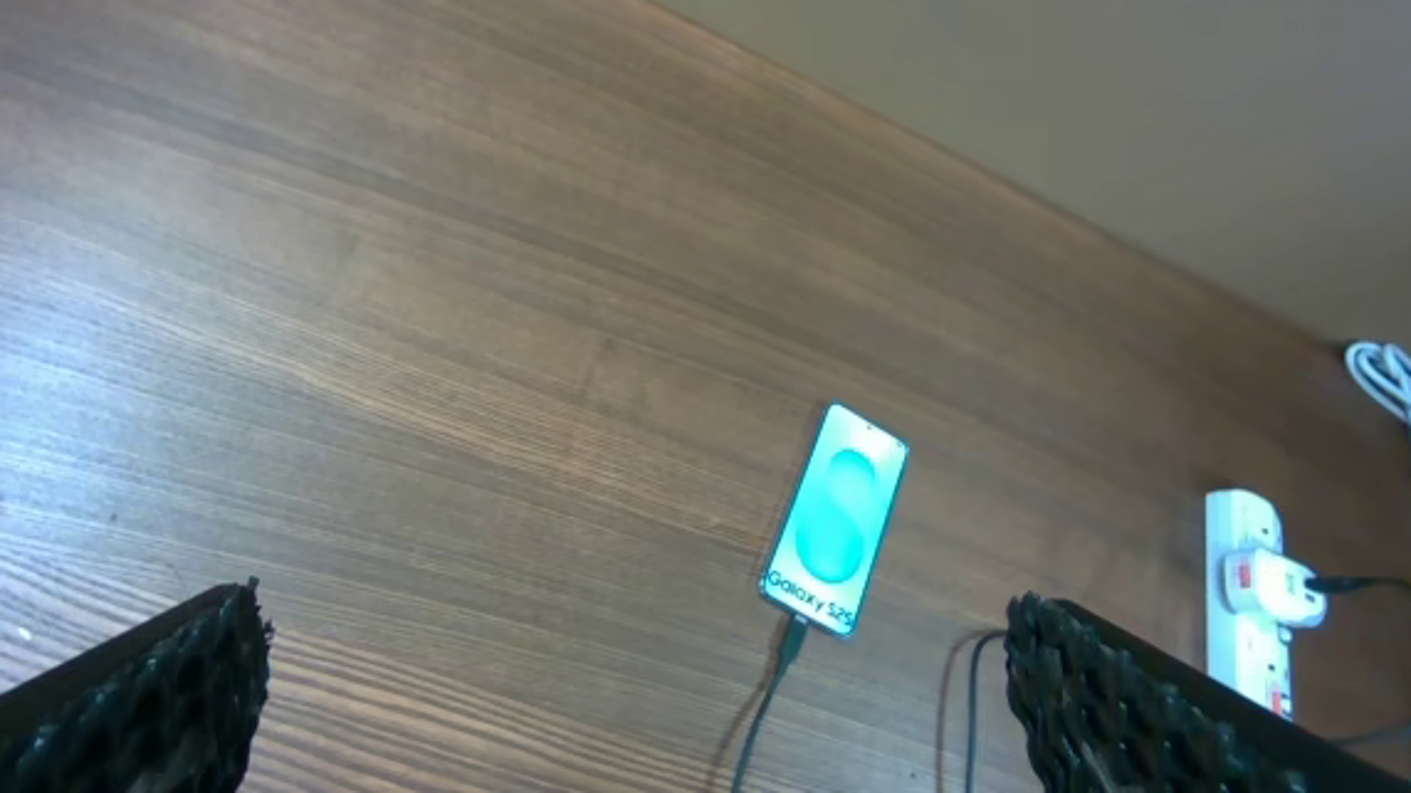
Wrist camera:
Q: Is the phone sitting left or right of the outlet in the photo?
[A] left [B] right
A: [A]
Q: Which direction in the image, down or up, should the outlet be moved toward the phone?
[A] up [B] down
A: [A]
